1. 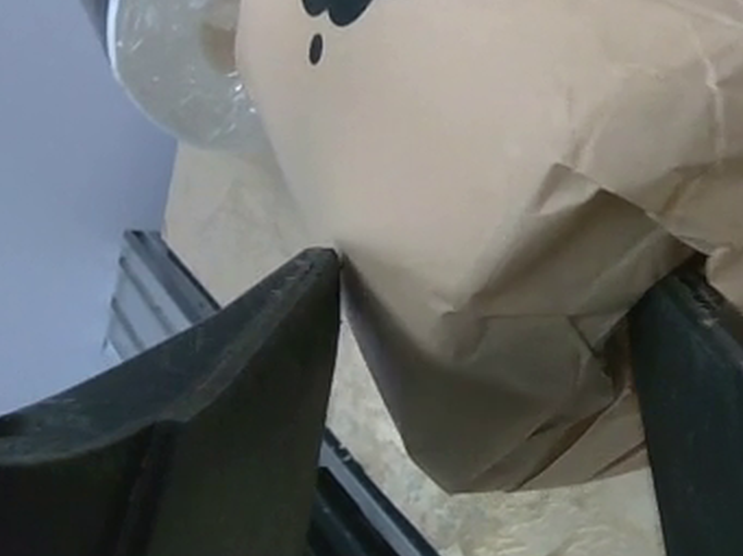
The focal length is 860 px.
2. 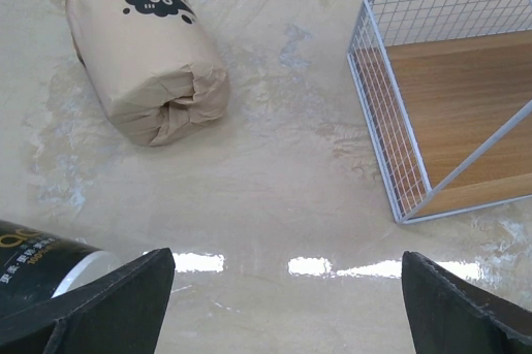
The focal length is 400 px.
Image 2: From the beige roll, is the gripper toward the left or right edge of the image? right
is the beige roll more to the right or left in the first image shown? right
